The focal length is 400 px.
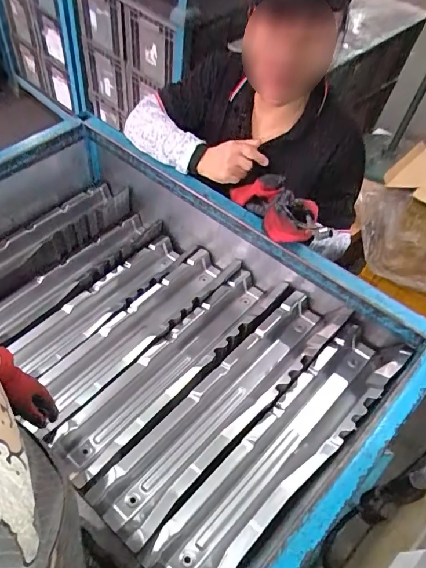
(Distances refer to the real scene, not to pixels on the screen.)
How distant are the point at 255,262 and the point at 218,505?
22.45 inches

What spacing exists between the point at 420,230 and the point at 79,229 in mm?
1340

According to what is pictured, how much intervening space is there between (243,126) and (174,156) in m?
0.236

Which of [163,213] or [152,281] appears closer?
[152,281]

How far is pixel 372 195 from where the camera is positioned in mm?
1807

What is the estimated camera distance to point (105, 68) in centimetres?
258.3

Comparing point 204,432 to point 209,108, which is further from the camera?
point 209,108

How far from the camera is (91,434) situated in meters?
0.722

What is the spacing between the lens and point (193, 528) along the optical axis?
584 millimetres

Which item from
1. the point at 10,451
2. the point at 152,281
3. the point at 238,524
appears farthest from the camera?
the point at 152,281

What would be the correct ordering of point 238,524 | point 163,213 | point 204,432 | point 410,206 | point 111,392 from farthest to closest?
point 410,206
point 163,213
point 111,392
point 204,432
point 238,524

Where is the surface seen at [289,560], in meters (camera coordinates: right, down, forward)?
(0.098, 0.348, 0.471)

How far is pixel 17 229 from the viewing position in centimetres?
106.8

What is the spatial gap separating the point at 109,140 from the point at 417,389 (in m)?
0.890

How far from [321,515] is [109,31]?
2.677 m

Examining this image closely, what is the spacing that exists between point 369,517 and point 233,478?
0.253m

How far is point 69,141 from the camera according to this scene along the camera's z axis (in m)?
1.106

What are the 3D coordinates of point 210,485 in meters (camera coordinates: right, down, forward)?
(-0.003, 0.330, 0.620)

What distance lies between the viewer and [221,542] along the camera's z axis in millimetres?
578

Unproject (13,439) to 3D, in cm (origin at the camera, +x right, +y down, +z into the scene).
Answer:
(-14.3, 11.0, 26.1)

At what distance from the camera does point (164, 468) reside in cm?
65.3

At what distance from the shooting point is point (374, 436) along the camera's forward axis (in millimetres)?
610
